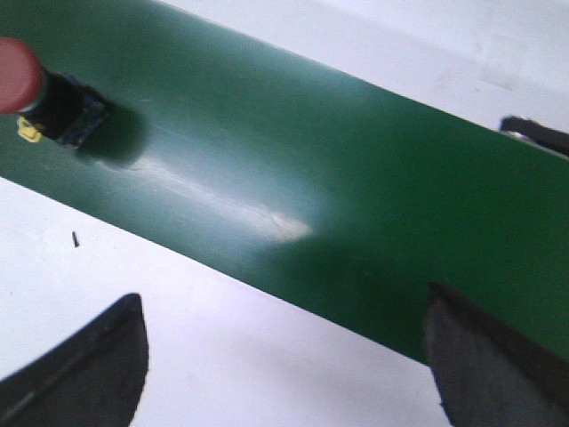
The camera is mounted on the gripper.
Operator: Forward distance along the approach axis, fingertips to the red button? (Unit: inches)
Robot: about 4.9 in
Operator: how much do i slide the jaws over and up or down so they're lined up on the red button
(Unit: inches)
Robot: left: 5.1 in, then up: 2.3 in
